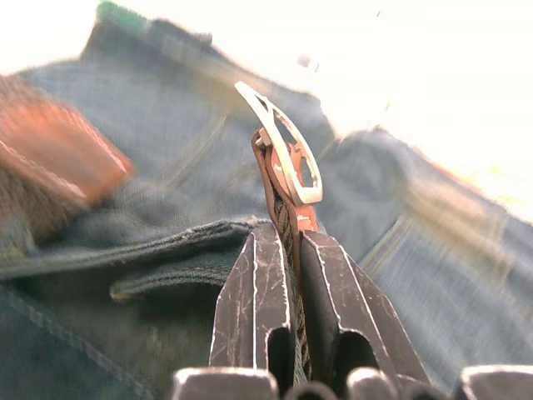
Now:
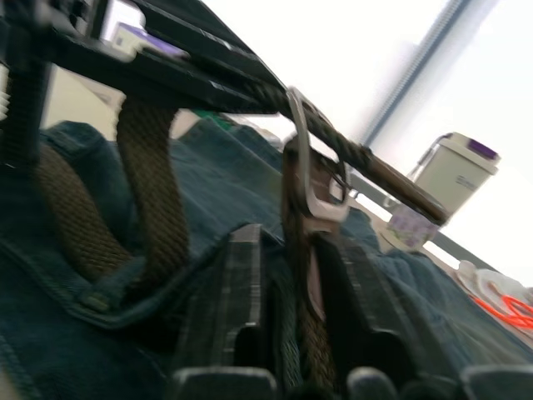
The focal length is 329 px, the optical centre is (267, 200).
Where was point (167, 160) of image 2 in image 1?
moved
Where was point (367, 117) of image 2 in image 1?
out of view
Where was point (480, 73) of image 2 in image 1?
out of view
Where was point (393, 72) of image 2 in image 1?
out of view
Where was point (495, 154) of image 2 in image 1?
out of view
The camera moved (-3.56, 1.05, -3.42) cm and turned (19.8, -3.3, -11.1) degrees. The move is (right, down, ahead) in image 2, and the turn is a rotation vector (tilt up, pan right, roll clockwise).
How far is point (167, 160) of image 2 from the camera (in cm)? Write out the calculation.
Match in image 1: it moved, so can't triangulate
Depth by eye: about 11.8 cm
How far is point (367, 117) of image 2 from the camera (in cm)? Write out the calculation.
Match in image 1: out of view, so can't triangulate
Depth by eye: about 82.8 cm
